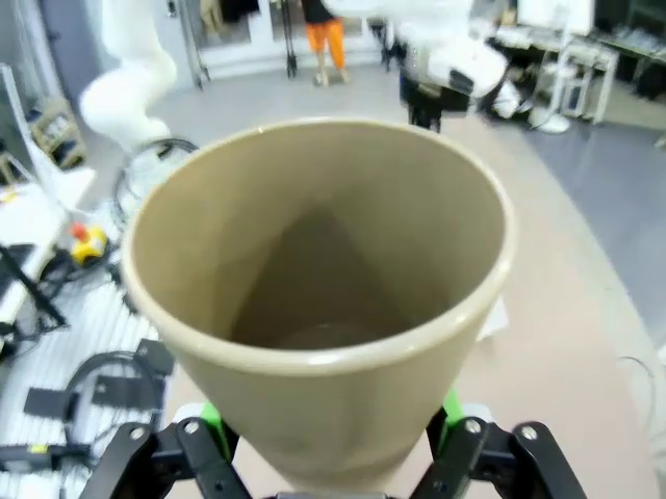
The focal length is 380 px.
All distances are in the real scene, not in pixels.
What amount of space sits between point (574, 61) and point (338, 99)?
210.9cm

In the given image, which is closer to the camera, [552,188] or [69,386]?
[69,386]

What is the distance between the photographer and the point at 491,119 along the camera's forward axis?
2.715 m

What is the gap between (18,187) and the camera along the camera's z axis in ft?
3.356

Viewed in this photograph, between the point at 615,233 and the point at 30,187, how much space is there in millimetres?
2841

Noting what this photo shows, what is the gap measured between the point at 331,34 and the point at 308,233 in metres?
3.530

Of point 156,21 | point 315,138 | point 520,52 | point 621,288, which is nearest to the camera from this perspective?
point 315,138

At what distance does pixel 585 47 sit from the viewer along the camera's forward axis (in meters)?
2.314

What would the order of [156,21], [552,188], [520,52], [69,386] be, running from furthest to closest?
[156,21] → [520,52] → [552,188] → [69,386]

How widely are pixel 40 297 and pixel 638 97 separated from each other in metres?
5.769

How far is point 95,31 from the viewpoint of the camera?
3.038 meters

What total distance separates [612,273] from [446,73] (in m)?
1.832

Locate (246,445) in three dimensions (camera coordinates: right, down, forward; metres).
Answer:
(-0.099, 0.205, 0.379)

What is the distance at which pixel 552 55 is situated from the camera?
7.971ft

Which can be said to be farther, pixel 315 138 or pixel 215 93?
pixel 215 93

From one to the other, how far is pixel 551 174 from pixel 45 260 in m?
2.663

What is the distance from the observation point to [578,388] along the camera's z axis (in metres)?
0.387

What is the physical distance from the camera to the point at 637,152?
242.0 centimetres

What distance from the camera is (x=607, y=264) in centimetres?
163.3

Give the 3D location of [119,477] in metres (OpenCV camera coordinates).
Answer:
(-0.052, 0.052, 0.070)

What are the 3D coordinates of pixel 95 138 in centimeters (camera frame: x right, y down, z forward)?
(-249.7, -128.4, 322.8)

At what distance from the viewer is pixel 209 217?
108 mm

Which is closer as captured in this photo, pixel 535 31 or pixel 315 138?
pixel 315 138
